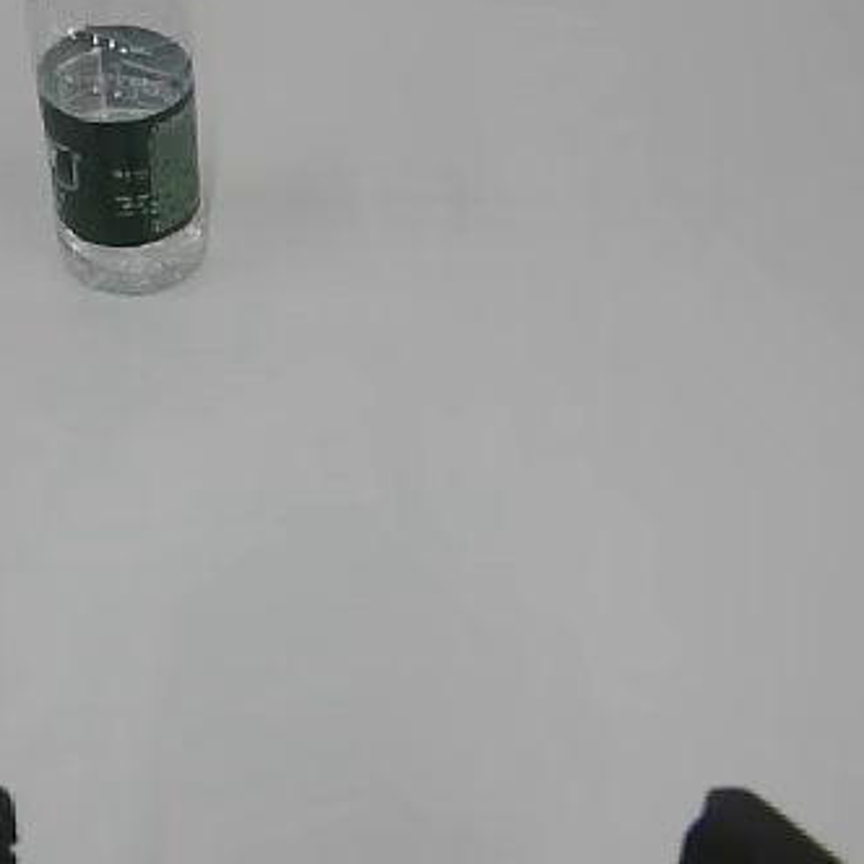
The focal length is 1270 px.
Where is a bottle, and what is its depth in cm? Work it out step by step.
Location: (108, 48)
Edges: (48, 144), (196, 133)
Apparent size = √((196 − 48)² + (144 − 133)²) = 148 px
True size ≈ 5.4 cm
Distance = focal length × true size / apparent size = 1270 × 5.4 / 148 = 46.3 cm
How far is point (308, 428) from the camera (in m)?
0.475
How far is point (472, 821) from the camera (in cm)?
38.0
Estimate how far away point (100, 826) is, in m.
0.372
